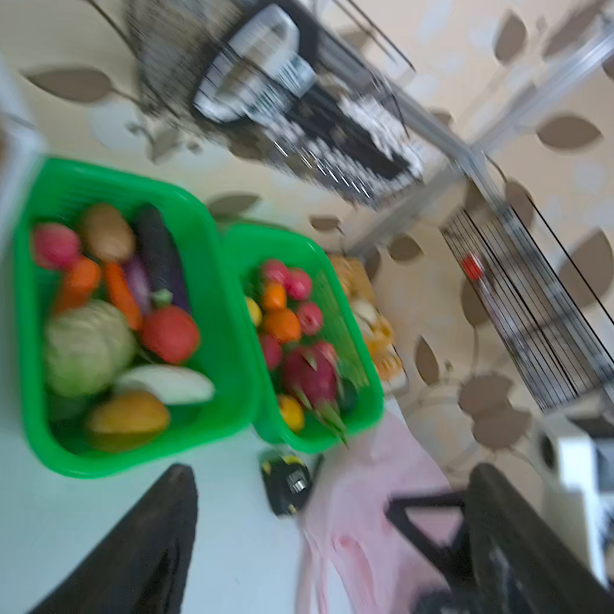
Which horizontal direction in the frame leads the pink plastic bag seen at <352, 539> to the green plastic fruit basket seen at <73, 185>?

left

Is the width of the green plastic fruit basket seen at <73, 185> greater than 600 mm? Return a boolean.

False

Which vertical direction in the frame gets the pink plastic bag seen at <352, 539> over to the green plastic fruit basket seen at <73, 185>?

up

